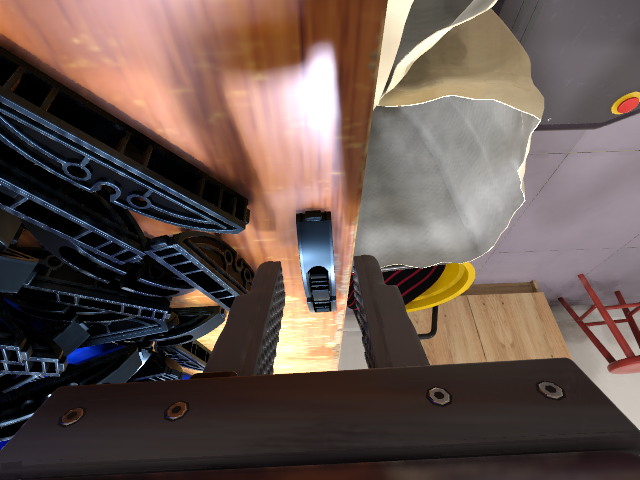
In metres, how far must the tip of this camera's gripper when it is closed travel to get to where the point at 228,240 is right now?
0.050

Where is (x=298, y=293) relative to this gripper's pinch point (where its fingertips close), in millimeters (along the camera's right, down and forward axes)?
(-14, 18, 67)

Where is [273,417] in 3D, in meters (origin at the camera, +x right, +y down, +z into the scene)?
(-0.009, 0.033, 0.064)

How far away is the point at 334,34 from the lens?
0.314 ft

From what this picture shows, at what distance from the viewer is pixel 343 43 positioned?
0.098 m

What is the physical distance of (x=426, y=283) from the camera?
1153mm

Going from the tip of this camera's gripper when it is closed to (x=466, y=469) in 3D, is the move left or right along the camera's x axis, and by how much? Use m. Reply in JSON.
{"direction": "right", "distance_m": 0.023}

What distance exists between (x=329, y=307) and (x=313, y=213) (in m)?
0.073

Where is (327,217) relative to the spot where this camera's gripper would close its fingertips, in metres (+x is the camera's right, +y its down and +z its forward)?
(0.004, -0.027, -0.006)

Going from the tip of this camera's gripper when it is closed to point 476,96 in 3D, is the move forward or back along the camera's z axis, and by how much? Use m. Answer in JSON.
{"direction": "forward", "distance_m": 0.040}

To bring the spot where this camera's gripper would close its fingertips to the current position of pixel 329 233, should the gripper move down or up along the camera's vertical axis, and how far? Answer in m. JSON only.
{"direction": "up", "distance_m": 0.020}

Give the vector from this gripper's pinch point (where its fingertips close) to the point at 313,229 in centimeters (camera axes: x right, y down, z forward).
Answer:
(-0.2, -2.2, -0.5)

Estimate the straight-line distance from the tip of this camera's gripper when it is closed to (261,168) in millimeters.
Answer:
57

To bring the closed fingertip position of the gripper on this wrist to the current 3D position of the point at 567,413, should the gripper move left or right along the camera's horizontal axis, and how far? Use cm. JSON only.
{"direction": "right", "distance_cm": 4.4}

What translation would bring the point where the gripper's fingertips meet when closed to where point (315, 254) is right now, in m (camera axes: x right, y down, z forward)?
(-0.001, -0.011, -0.001)

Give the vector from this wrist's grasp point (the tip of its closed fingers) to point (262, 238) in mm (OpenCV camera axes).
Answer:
(-28, -18, 12)

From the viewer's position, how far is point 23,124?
0.325ft

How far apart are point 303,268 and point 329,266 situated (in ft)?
0.041

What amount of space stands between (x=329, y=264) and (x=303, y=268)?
1.3cm

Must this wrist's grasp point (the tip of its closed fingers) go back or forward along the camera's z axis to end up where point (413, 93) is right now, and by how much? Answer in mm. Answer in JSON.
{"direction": "forward", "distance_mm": 50}
